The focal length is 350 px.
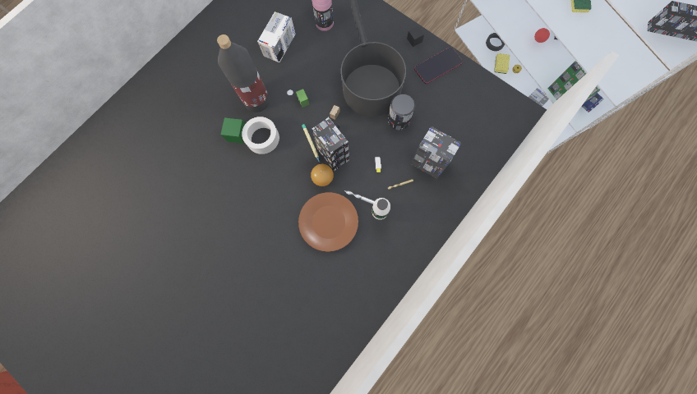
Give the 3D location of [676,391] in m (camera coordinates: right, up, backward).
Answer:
(1.489, -0.888, -1.604)

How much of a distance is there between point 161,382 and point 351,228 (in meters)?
0.692

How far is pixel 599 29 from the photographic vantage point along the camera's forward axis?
1.458 m

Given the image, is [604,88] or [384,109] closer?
[384,109]

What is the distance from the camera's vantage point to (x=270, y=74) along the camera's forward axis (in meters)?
1.214

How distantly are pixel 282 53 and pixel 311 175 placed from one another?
1.505ft

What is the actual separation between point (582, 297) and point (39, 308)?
7.083 feet

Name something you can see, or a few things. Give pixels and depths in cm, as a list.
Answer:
- box (331, 144): 97.7 cm
- bottle (380, 208): 98.3 cm
- block (233, 130): 110.7 cm

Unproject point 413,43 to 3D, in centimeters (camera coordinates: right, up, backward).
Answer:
(22.1, 52.9, -121.0)

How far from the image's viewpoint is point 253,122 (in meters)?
1.122

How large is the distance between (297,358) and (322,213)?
42.5 centimetres

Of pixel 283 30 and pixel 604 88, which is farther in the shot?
pixel 604 88

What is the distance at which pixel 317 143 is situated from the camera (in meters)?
1.061

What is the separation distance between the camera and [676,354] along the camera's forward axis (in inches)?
64.54

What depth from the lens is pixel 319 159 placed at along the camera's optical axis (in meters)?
1.132

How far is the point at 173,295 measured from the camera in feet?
3.453

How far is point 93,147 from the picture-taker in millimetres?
1167

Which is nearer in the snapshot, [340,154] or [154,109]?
[340,154]
